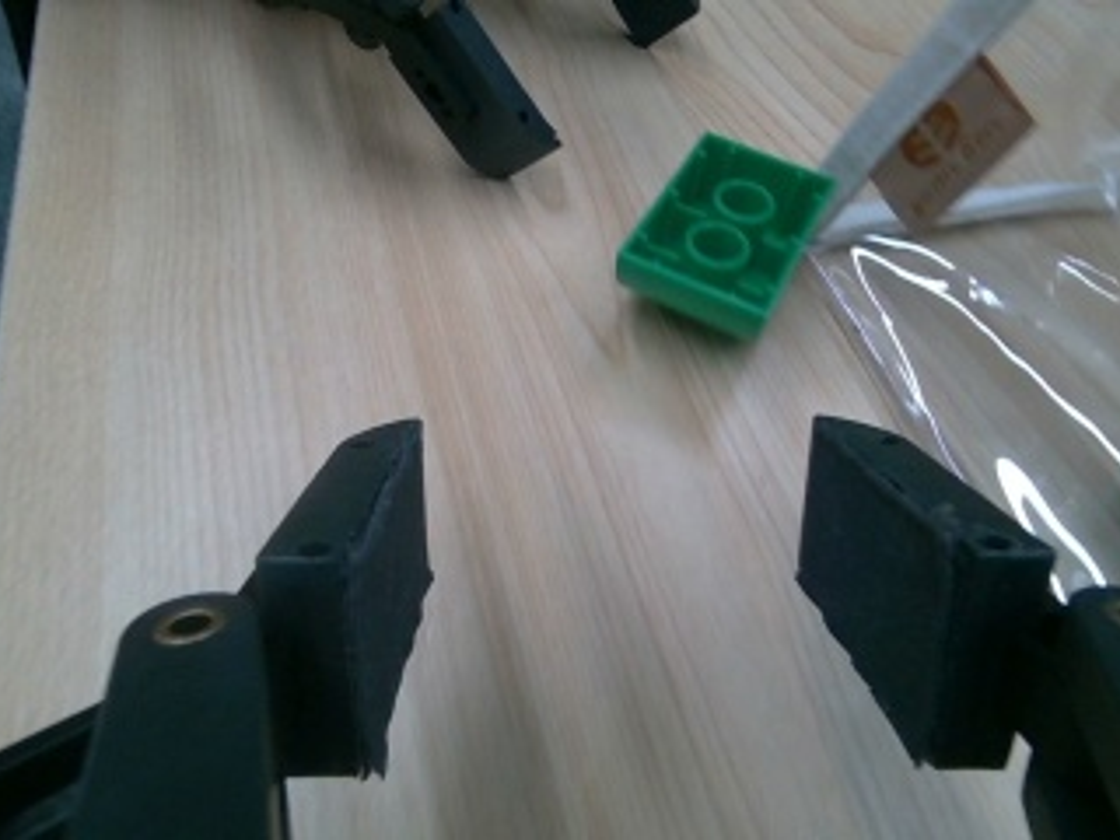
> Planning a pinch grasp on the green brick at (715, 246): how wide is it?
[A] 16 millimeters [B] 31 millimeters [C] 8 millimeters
[B] 31 millimeters
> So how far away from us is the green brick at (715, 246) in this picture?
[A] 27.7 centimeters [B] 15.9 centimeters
[B] 15.9 centimeters
